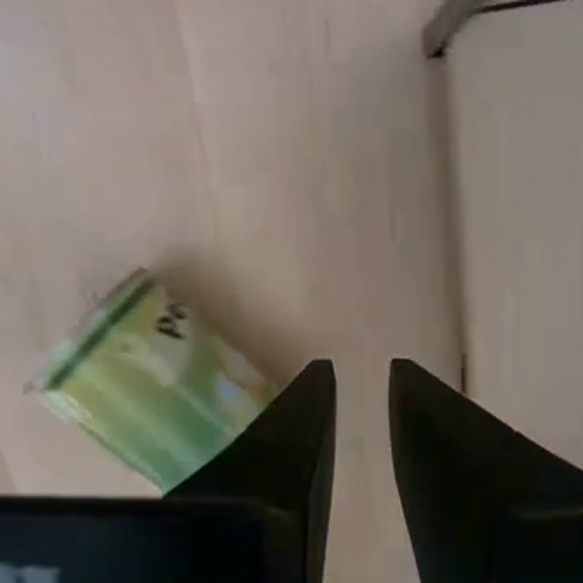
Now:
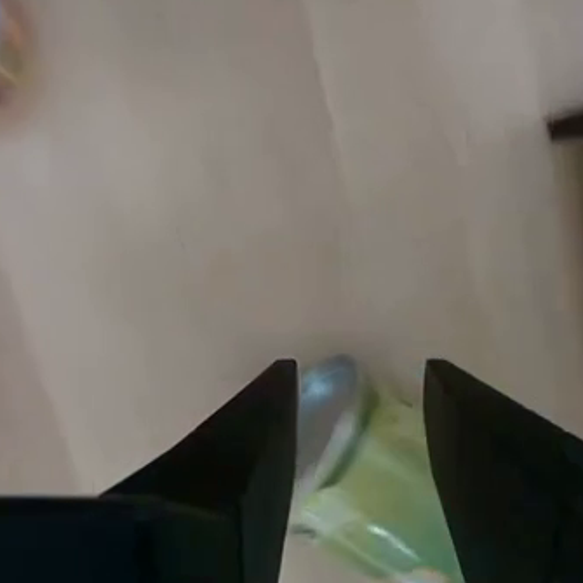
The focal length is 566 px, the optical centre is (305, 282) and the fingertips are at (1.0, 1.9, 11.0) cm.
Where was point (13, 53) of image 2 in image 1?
out of view
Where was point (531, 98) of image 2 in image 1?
[412, 7]
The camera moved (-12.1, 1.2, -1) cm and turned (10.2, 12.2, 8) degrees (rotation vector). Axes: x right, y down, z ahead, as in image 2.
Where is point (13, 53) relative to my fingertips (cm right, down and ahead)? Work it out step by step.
In image 1: out of view, so can't triangulate
Depth by eye ≈ 20.3 cm
Right of the camera ≈ -10.6 cm
Down from the camera ≈ -8.4 cm
Offset = (right, down, depth) - fingertips = (-10.6, -8.4, 20.3) - (1.0, 1.9, 11.0) = (-11.6, -10.3, 9.3) cm
Would closing now pinch that exact spot? no
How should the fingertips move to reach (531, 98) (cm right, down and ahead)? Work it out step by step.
In image 1: (412, 7)
Lens distortion: small
With the camera's turn undone = (412, 7) rotated by (-10.2, -12.2, -8) degrees = (258, 122)
Shift in x = 258 - 531 = -273 px
Pixels from centre = 258 - 305 = -47 px
Depth = (focal length · move right - pixels from centre · move ahead) / shift = (566 · (-12.1) - (-47) · (-1)) / (-273) = (-6848.6 - 47) / (-273) = -6895.6 / (-273) = 25.3 cm
Right of the camera = (x - centre x) · depth / focal length = (531 - 305) · 25.3 / 566 = 10.1 cm
Down from the camera = (y - centre y) · depth / focal length = (98 - 282) · 25.3 / 566 = -8.2 cm
Offset = (right, down, depth) - fingertips = (10.1, -8.2, 25.3) - (1.0, 1.9, 11.0) = (9.1, -10.1, 14.3) cm
Would closing now pinch that exact spot? no
